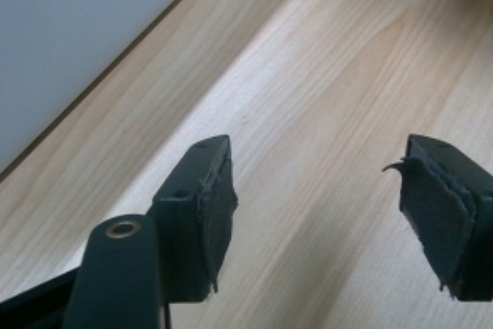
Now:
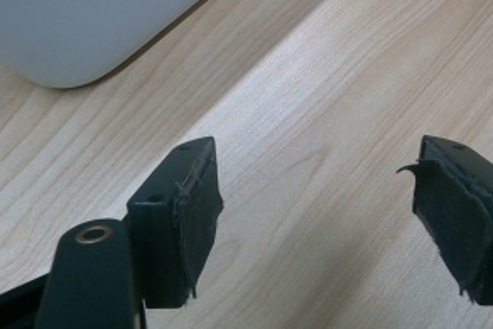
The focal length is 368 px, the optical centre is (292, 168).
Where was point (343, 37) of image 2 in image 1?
[238, 124]
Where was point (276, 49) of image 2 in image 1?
[166, 146]
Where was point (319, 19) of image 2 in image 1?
[212, 105]
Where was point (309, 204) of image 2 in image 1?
[212, 328]
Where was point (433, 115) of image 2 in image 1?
[336, 204]
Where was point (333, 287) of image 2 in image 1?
out of view
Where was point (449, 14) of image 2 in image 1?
[347, 85]
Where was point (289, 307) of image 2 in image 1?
out of view
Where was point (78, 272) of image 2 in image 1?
on the gripper
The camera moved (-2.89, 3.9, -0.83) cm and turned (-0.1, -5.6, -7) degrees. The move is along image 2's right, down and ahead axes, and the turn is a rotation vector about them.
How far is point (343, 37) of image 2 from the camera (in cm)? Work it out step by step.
Match in image 1: (238, 124)
Lens distortion: small
Corrected for the turn = (238, 124) rotated by (0.1, 5.6, 7) degrees = (280, 120)
Parallax in y = 120 - 37 = 83 px
Pixels from centre = 120 - 168 = -48 px
Depth = (focal length * move down - pixels from centre * move ahead) / parallax = (368 * 3.9 - (-48) * (-0.83)) / 83 = (1435.2 - 39.84) / 83 = 1395.36 / 83 = 16.8 cm
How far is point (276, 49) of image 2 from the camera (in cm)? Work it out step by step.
Match in image 1: (166, 146)
Lens distortion: small
Corrected for the turn = (166, 146) rotated by (0.1, 5.6, 7) degrees = (208, 133)
Parallax in y = 133 - 49 = 84 px
Pixels from centre = 133 - 168 = -35 px
Depth = (focal length * move down - pixels from centre * move ahead) / parallax = (368 * 3.9 - (-35) * (-0.83)) / 84 = (1435.2 - 29.05) / 84 = 1406.15 / 84 = 16.7 cm
